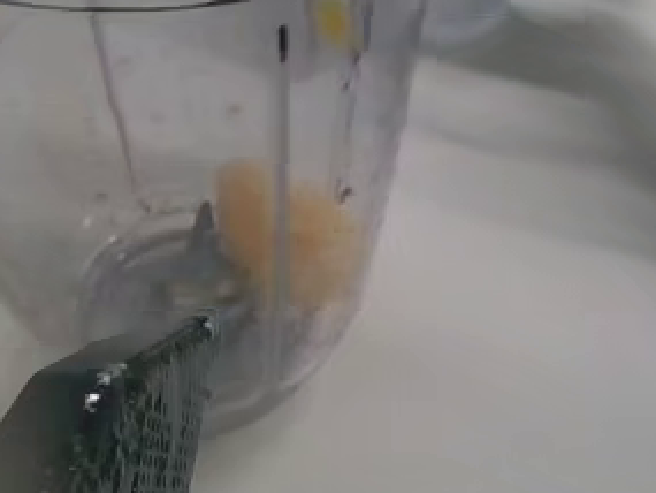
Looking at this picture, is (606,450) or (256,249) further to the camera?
(606,450)

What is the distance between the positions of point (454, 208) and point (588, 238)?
2.08 inches

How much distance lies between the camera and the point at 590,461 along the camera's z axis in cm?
27.2

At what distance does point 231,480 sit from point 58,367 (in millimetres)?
200

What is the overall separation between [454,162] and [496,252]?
0.051m

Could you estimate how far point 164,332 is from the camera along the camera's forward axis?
9.2 cm

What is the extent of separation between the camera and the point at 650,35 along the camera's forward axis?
44.6 centimetres

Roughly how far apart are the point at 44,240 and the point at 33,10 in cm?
6.7

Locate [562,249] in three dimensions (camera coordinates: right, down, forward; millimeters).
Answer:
(89, 1, 337)

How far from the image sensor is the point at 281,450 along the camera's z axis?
276mm

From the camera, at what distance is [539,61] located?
0.425 metres

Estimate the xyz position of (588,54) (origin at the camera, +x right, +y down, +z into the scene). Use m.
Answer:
(0.126, -0.093, 0.431)

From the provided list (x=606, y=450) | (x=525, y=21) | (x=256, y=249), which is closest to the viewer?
(x=256, y=249)

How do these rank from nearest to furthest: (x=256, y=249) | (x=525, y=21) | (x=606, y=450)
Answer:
(x=256, y=249) < (x=606, y=450) < (x=525, y=21)

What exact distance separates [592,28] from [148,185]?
0.327 metres

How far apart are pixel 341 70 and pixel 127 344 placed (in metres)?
0.106

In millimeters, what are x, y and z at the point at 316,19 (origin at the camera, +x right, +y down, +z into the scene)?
(-2, -41, 165)

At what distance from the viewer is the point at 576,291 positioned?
32.2 centimetres

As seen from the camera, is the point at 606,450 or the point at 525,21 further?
the point at 525,21

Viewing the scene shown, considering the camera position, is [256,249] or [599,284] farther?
[599,284]

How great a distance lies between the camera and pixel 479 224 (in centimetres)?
34.4

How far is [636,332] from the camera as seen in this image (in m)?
0.309

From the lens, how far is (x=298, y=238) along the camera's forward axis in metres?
0.220
